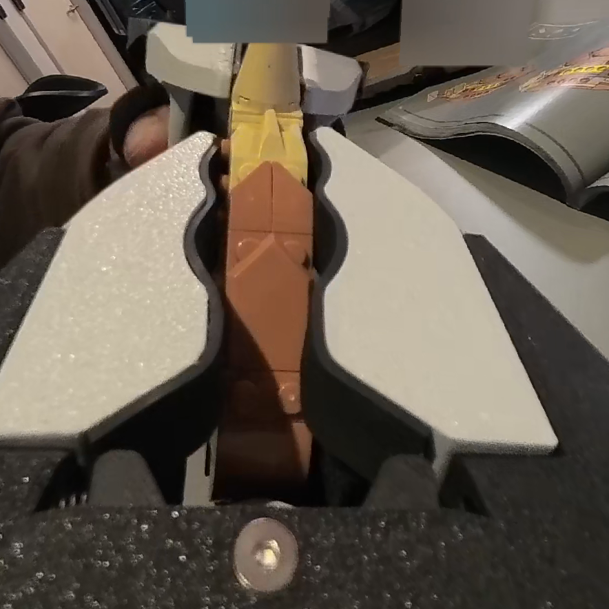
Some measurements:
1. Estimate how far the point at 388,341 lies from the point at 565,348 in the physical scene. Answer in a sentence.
The actual distance between the point at 565,348 and the point at 388,341 is close to 0.9 inches.
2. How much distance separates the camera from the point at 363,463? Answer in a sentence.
The distance between the lens and the point at 363,463 is 3.2 inches.
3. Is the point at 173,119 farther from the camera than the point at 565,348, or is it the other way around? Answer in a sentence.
Between the point at 565,348 and the point at 173,119, the one that lies farther from the camera is the point at 173,119.
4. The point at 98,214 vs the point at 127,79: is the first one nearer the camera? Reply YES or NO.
YES
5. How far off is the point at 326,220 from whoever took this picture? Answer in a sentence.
The distance between the lens and the point at 326,220 is 3.9 inches.
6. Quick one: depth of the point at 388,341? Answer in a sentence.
In this image, the depth of the point at 388,341 is roughly 3.1 inches.
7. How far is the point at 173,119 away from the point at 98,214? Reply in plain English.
Straight-line distance, the point at 173,119 to the point at 98,214: 3.0 inches.
